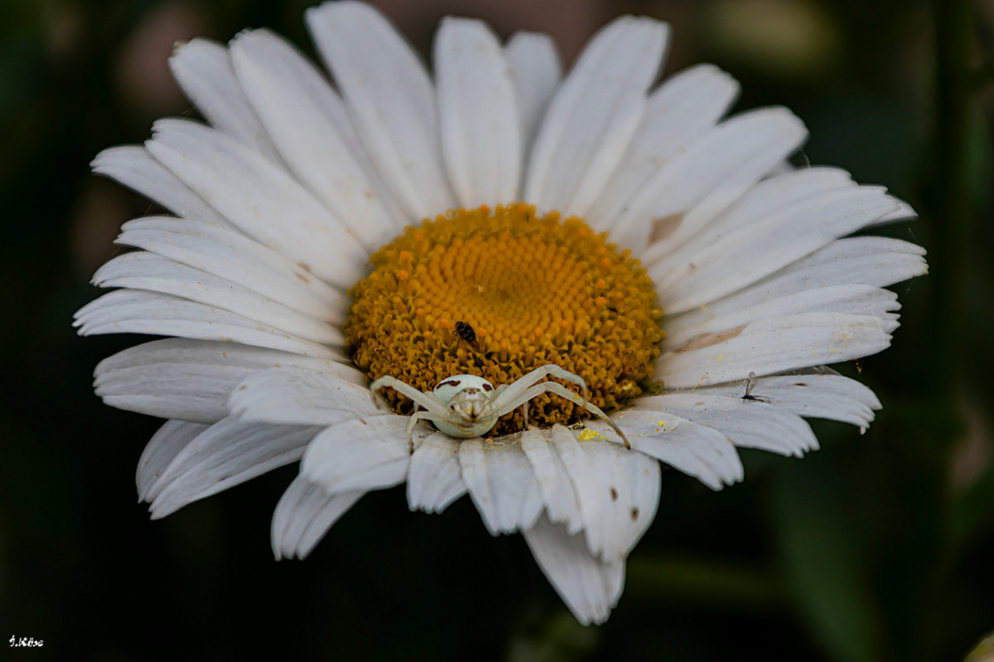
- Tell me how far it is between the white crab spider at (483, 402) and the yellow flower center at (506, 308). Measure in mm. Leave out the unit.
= 14
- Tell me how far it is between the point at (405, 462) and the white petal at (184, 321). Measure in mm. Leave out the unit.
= 17
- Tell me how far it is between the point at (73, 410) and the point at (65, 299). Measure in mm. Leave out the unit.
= 11
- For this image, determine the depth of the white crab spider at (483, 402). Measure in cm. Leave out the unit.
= 9.2
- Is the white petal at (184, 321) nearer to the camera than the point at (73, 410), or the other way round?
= white petal at (184, 321)
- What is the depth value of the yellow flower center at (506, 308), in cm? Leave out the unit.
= 10.4
